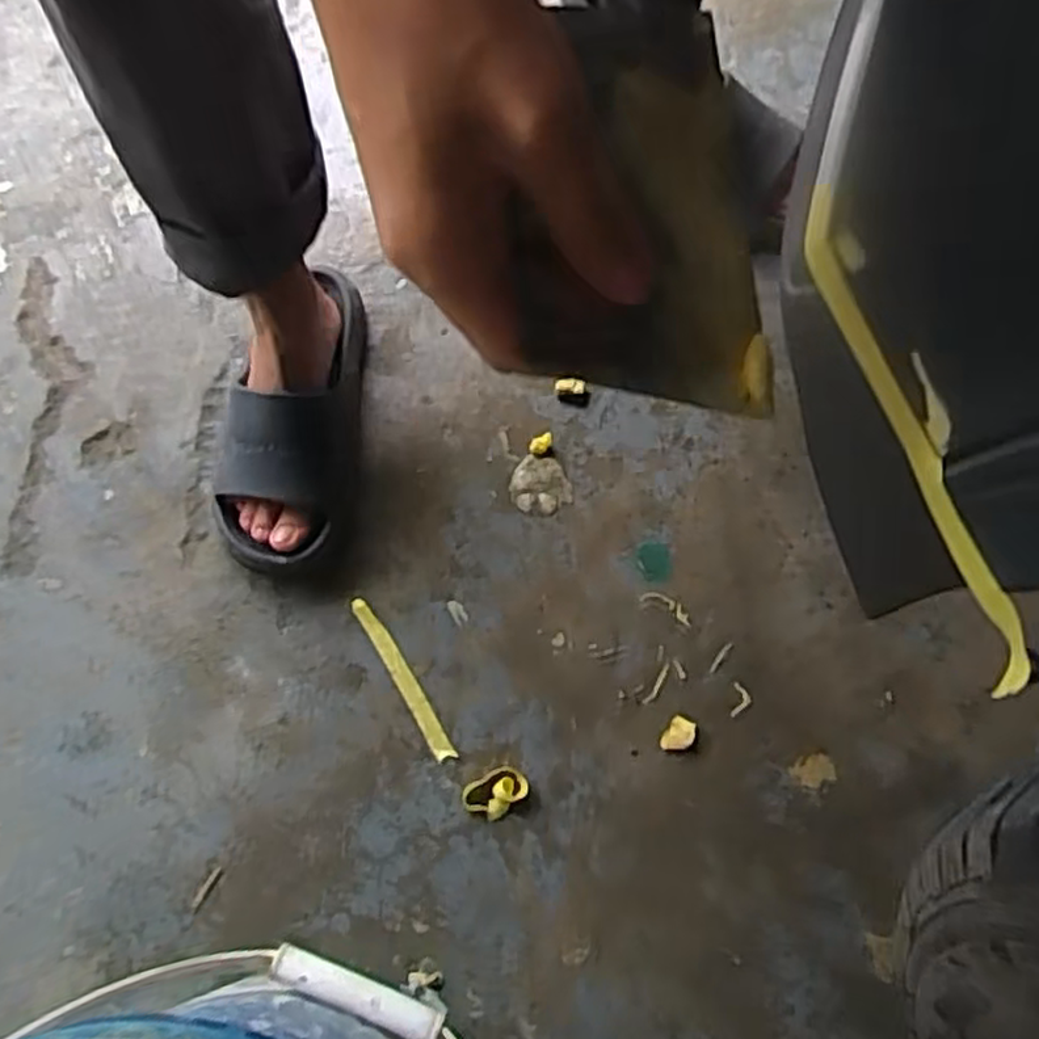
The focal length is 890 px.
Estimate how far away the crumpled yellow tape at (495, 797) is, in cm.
65.4
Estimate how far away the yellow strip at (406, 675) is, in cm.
68.8
